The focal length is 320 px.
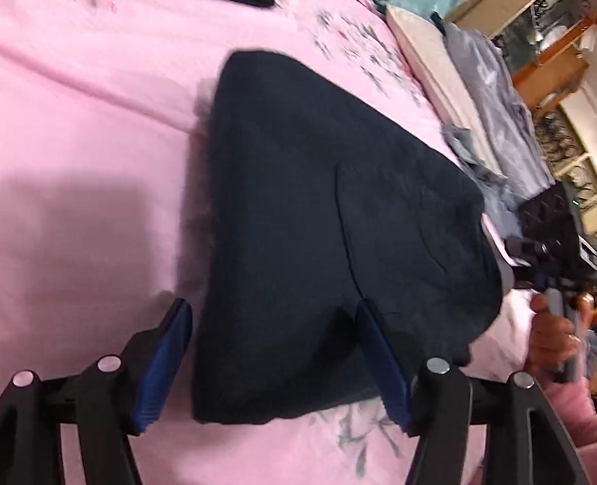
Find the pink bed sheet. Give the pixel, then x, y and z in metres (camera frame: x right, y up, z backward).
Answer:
(16, 126), at (-0.135, 0.054, -0.098)

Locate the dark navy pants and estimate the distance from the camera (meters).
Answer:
(322,224), 0.147 meters

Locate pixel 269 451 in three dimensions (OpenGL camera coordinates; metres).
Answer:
(-0.011, -0.097, -0.122)

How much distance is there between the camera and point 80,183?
0.116 m

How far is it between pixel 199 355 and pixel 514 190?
0.709m

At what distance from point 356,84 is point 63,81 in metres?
0.327

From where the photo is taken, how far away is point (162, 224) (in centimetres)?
13.7

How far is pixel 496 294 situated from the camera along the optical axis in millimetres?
220

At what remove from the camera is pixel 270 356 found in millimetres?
115

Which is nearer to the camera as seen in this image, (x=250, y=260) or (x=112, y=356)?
(x=112, y=356)

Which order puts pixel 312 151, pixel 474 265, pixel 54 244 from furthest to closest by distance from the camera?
pixel 474 265 → pixel 312 151 → pixel 54 244

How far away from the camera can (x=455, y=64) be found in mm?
595

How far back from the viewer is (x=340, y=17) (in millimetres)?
433

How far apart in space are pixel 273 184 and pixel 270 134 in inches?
1.06

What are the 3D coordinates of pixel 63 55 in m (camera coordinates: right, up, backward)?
(-0.136, 0.108, -0.121)

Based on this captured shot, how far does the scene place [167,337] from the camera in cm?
8.8

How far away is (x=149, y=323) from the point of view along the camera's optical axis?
4.60 inches

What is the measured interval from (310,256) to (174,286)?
6.1cm

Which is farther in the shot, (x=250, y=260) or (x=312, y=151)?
(x=312, y=151)
